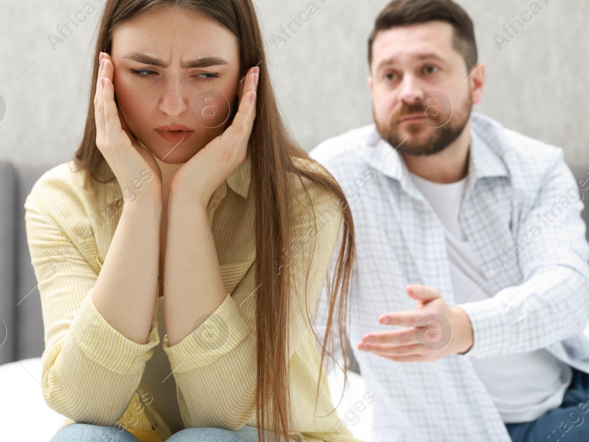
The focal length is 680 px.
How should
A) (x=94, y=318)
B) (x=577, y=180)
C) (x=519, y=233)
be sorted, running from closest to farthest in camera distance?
(x=94, y=318) < (x=519, y=233) < (x=577, y=180)

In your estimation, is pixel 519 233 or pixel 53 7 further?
pixel 53 7

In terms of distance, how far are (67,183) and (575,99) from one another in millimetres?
1665

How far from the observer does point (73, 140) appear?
7.27ft

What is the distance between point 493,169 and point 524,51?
2.86 ft

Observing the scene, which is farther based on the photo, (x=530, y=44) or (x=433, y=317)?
(x=530, y=44)

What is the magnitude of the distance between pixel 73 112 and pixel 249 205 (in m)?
1.40

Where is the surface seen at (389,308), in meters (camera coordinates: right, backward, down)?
(0.19, -1.34, 0.17)

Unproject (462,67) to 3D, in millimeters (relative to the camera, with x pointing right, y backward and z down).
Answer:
(380, -1512, -346)

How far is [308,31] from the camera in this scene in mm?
2166

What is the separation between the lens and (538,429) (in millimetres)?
1261

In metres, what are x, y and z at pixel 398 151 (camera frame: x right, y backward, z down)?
(0.22, -1.42, -0.15)

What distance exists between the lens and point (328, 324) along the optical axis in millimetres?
954

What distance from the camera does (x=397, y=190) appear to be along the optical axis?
1.40m

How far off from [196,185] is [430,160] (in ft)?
2.26

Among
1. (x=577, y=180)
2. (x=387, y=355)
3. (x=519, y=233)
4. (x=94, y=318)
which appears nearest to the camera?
(x=94, y=318)

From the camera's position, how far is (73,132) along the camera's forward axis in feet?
7.27

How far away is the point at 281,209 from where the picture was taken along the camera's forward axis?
3.05ft

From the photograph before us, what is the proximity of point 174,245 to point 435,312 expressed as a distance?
447mm

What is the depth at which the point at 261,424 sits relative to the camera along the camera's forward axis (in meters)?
0.84

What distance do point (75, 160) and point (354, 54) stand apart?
133cm

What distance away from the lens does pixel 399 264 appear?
136cm
